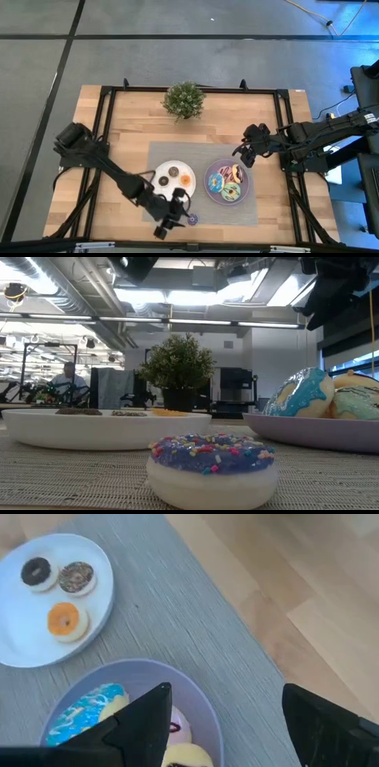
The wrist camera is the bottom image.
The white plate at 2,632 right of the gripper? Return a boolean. False
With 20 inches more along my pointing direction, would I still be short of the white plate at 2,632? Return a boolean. False
